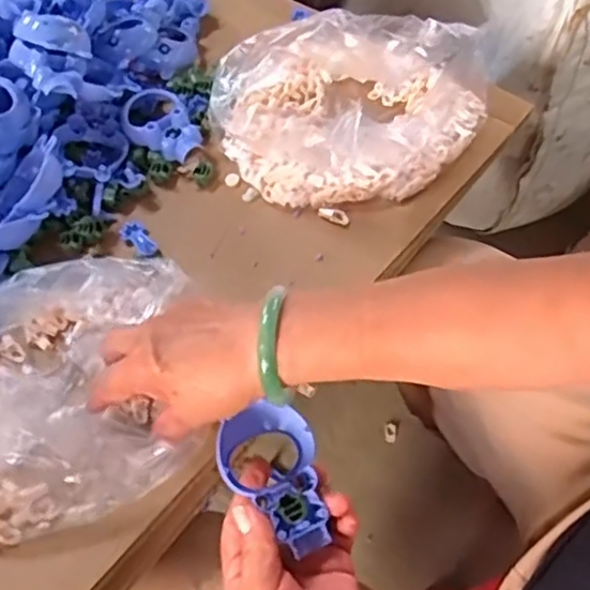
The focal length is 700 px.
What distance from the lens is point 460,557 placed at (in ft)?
2.885

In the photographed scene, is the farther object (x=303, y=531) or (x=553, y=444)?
(x=553, y=444)

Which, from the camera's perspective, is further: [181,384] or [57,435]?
[57,435]

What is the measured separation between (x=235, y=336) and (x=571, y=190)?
0.711m

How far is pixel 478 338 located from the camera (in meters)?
0.376

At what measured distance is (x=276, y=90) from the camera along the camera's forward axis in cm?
62.3

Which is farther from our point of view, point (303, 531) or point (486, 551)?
point (486, 551)

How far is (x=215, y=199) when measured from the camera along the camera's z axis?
581mm

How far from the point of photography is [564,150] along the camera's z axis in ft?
2.825

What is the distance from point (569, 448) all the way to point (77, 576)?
0.322m

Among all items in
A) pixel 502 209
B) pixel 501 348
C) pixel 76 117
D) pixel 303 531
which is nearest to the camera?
pixel 501 348

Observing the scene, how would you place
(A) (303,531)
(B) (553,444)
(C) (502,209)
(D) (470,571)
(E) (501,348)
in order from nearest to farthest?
1. (E) (501,348)
2. (A) (303,531)
3. (B) (553,444)
4. (D) (470,571)
5. (C) (502,209)

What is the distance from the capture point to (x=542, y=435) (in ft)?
1.588

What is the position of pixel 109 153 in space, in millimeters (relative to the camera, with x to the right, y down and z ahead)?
(-161, -124, 603)

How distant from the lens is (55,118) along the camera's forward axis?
1.931ft

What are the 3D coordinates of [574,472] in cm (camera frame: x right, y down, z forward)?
(18.6, 11.7, 47.1)

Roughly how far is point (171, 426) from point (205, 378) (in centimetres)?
4.6

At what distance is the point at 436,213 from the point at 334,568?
27.3 centimetres

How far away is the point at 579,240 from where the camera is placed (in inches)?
39.70

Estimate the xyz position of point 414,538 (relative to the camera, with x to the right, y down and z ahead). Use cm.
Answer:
(14.9, 29.8, 89.1)

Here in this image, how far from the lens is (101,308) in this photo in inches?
20.99

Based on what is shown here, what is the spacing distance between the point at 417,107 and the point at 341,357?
29.8cm

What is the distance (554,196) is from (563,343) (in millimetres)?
658
